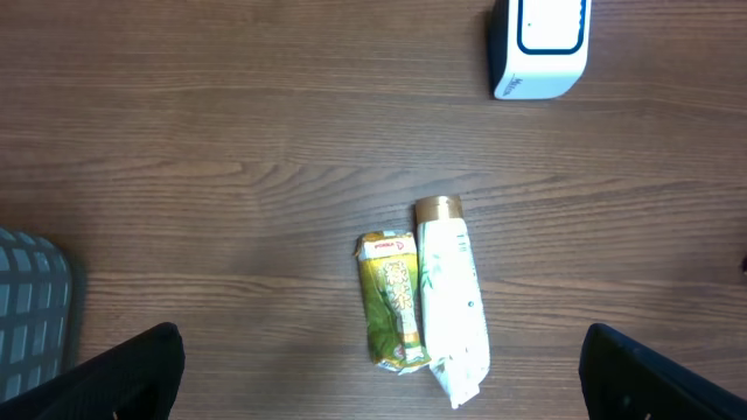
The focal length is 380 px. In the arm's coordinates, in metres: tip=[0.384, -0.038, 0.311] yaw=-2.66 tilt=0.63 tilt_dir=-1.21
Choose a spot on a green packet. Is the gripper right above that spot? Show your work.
Green packet: pixel (388, 250)
Where the gripper would land: (347, 291)
Gap right in the picture: about 0.038 m
Gap up in the picture: about 0.042 m
Picture right, in the arm's axes = (cos(yaw), sin(yaw)) = (cos(-2.66), sin(-2.66)) = (-0.886, -0.463)
Picture up, in the arm's axes = (-sin(yaw), cos(yaw)) = (0.463, -0.886)
Move = gap right * picture right + gap up * picture up = 0.038 * (-0.886, -0.463) + 0.042 * (0.463, -0.886) = (-0.014, -0.055) m
New position = tip + move = (0.384, -0.038) + (-0.014, -0.055) = (0.370, -0.093) m
Length of the move = sqrt((-0.014)^2 + (-0.055)^2) = 0.057 m
Lined up (within 0.02 m)? 0.057 >= 0.02, so no
